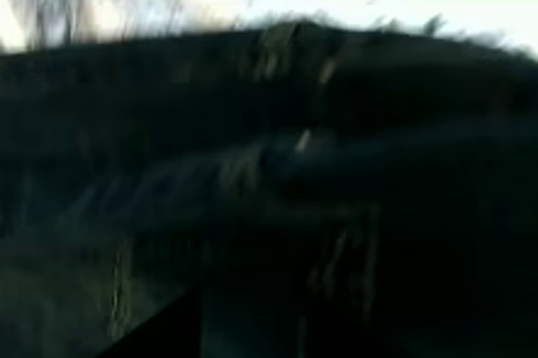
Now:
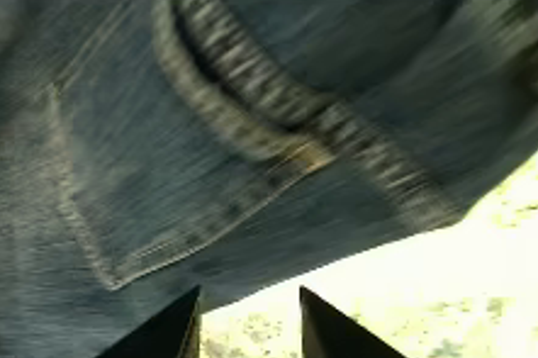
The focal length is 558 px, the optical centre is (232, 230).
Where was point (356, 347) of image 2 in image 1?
on the gripper
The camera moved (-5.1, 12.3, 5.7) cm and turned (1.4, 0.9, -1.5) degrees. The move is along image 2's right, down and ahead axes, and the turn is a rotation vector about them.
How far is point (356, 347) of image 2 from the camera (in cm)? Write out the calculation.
Same point in image 1: it moves with the camera, so can't triangulate
Depth by eye ~ 12.4 cm
